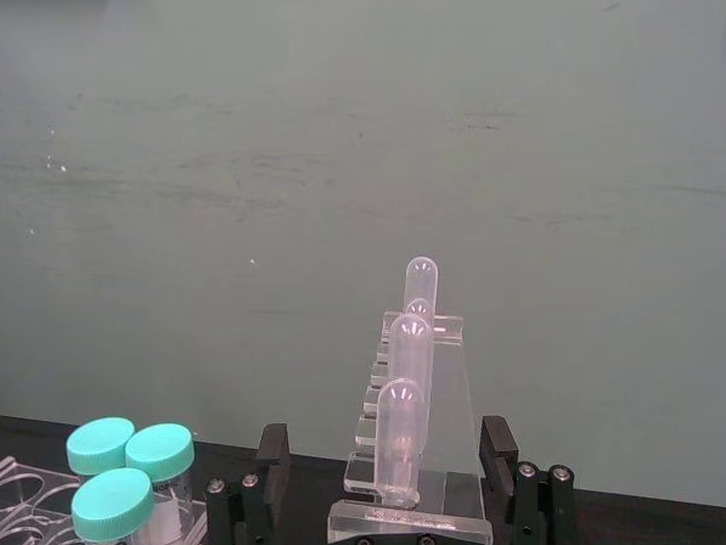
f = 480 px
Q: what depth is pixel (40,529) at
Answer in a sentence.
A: The camera is separated from pixel (40,529) by 0.292 m.
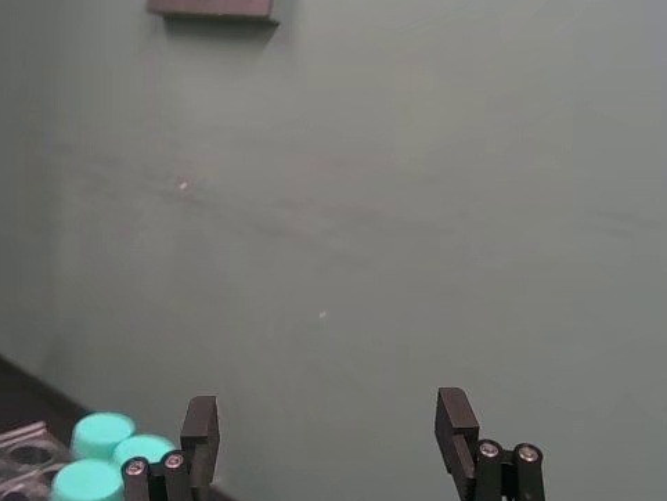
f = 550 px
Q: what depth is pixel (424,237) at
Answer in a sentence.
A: The camera is separated from pixel (424,237) by 0.753 m.
